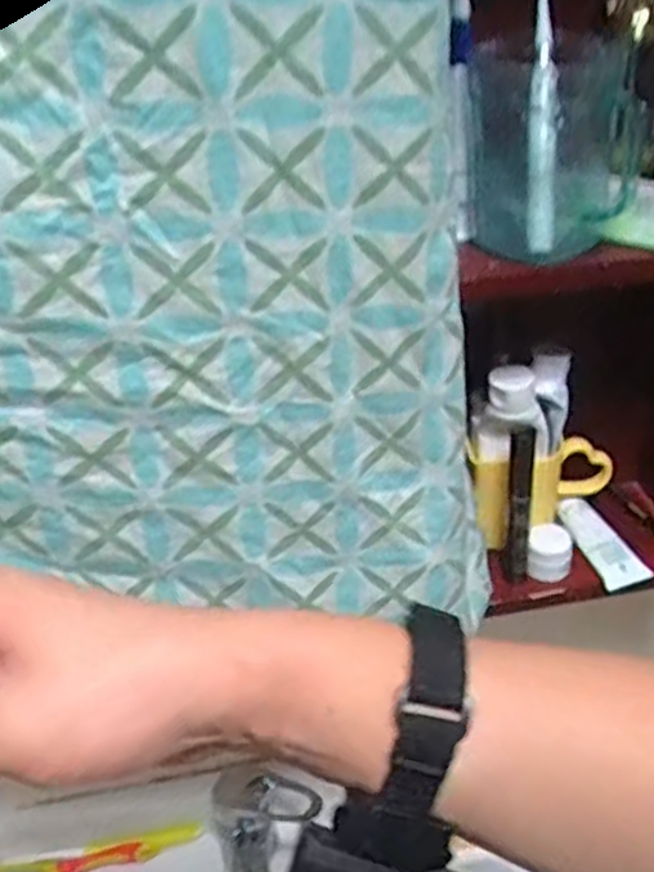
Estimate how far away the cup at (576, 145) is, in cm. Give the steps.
Edge pixels: (556, 32), (556, 263)
Physical size ≈ 14.3 cm
Size in the image = 263 - 32 = 231 px
Focal length ≈ 880 px
Depth = focal length · physical size / size in the image = 880 · 14.3 / 231 = 54.5 cm
